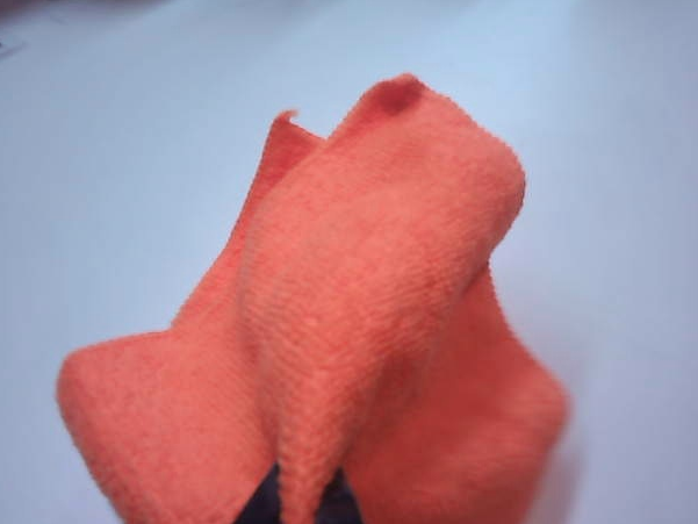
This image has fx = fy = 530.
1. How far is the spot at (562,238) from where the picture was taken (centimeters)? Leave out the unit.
25.4
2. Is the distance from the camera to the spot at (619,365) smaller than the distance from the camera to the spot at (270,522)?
no
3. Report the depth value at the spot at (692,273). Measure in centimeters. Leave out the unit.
23.8
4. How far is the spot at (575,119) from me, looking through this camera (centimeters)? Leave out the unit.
31.4
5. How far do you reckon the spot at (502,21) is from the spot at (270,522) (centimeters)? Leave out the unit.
40.0
